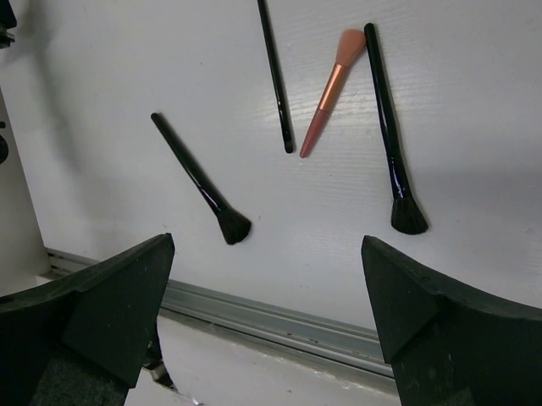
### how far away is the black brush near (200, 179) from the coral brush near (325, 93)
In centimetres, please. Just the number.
18.1

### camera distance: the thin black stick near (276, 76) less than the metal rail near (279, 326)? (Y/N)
Y

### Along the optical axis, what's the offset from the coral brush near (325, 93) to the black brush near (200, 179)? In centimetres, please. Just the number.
10.2

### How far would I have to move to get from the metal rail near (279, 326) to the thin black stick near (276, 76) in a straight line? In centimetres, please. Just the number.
28.5

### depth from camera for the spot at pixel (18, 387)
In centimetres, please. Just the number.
6.6

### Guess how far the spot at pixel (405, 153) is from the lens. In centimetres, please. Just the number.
27.3

